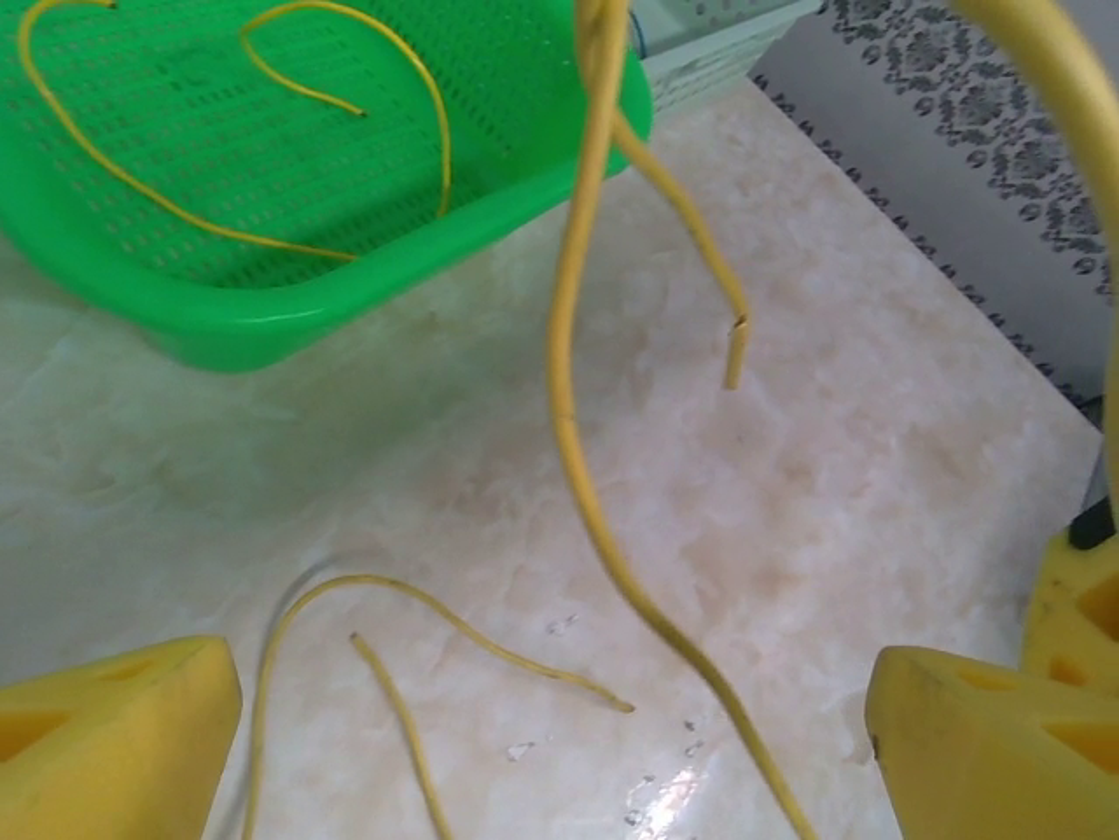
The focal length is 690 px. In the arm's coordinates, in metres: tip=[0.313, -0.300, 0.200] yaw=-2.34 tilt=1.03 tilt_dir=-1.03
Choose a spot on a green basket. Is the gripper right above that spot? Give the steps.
Green basket: at (152, 77)
Going straight down, the gripper lands at: (342, 761)
Offset right in the image ≈ -0.137 m
Offset up in the image ≈ 0.287 m
Image right, in the arm's axes = (cos(yaw), sin(yaw)) = (cos(-2.34), sin(-2.34)) = (-0.696, -0.718)
Image up, in the arm's axes = (-sin(yaw), cos(yaw)) = (0.718, -0.696)
Move = offset right × image right + offset up × image up = -0.137 × (-0.696, -0.718) + 0.287 × (0.718, -0.696) = (0.301, -0.101) m
Target = tip + move = (0.313, -0.300) + (0.301, -0.101) = (0.614, -0.401) m
Length of the move = √(0.301² + (-0.101)²) = 0.317 m
Lined up (within 0.02 m)? 0.317 ≥ 0.02, so no
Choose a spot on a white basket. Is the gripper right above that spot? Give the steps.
White basket: at (705, 44)
Going straight down, the gripper lands at: (342, 761)
Offset right in the image ≈ 0.125 m
Offset up in the image ≈ 0.357 m
Image right, in the arm's axes = (cos(yaw), sin(yaw)) = (cos(-2.34), sin(-2.34)) = (-0.696, -0.718)
Image up, in the arm's axes = (-sin(yaw), cos(yaw)) = (0.718, -0.696)
Move = offset right × image right + offset up × image up = 0.125 × (-0.696, -0.718) + 0.357 × (0.718, -0.696) = (0.169, -0.338) m
Target = tip + move = (0.313, -0.300) + (0.169, -0.338) = (0.482, -0.638) m
Length of the move = √(0.169² + (-0.338)²) = 0.378 m
Lined up (within 0.02 m)? 0.378 ≥ 0.02, so no
